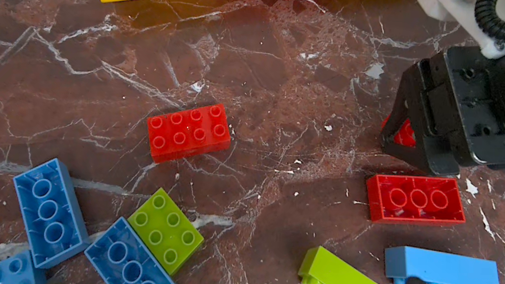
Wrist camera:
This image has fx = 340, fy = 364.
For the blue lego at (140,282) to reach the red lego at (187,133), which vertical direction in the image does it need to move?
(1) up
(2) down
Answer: 1
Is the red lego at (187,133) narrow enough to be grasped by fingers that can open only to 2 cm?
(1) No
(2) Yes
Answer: 1
